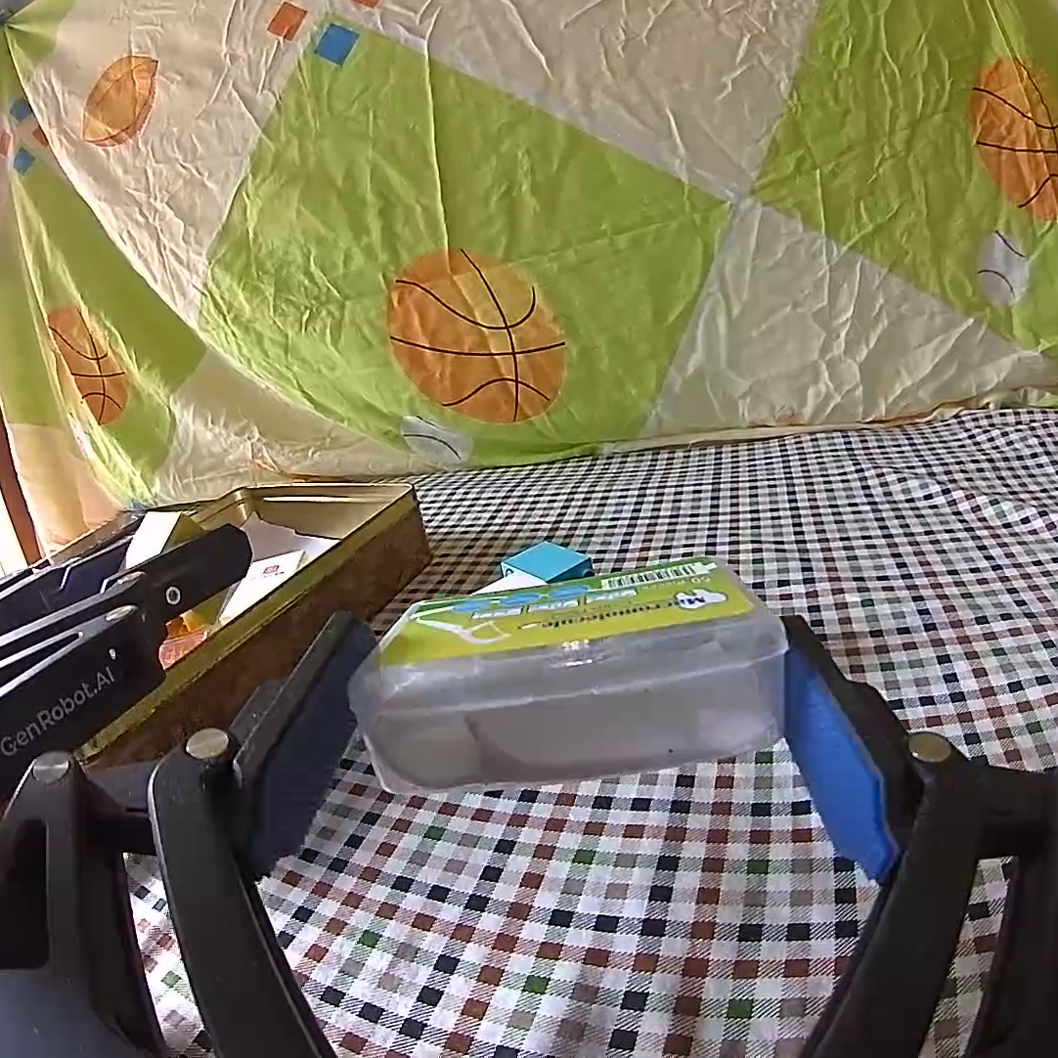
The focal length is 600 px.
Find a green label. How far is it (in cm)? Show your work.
Location: (685, 592)
Endpoints: (386, 639), (739, 584)
Span in pixels = √((739 − 386)² + (639 − 584)²) = 357 px
True span ≈ 6.9 cm
Distance = focal length × true span ÷ span in pixels = 600 × 6.9 ÷ 357 = 11.6 cm
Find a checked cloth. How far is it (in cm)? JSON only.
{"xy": [1034, 579], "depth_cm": 23.7}
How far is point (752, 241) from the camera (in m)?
0.450
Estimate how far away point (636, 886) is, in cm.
14.6
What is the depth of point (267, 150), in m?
0.466
